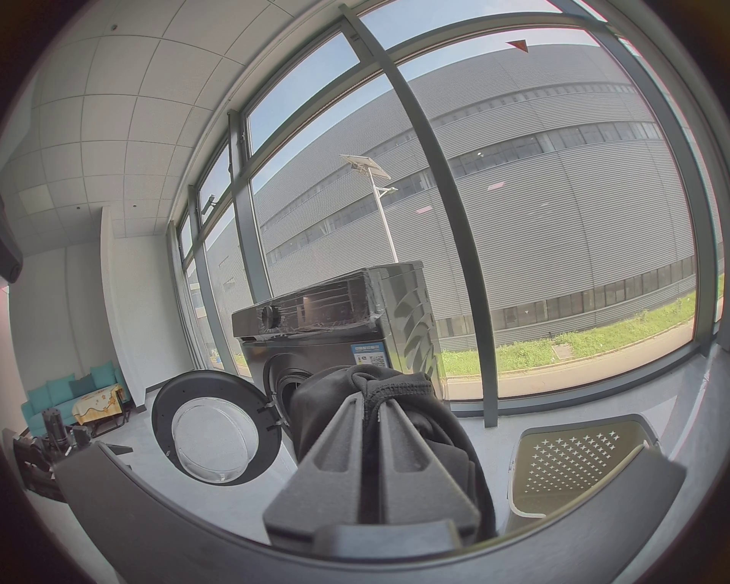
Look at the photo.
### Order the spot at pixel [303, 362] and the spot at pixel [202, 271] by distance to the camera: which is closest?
The nearer one is the spot at pixel [303, 362].

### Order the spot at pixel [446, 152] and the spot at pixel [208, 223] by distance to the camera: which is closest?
The nearer one is the spot at pixel [446, 152].

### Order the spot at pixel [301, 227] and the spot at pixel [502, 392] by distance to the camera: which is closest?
The nearer one is the spot at pixel [502, 392].

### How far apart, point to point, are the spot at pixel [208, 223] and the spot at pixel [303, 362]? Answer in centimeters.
It's about 259.2 cm.

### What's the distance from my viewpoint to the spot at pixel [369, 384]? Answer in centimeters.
The depth is 9.1 cm.

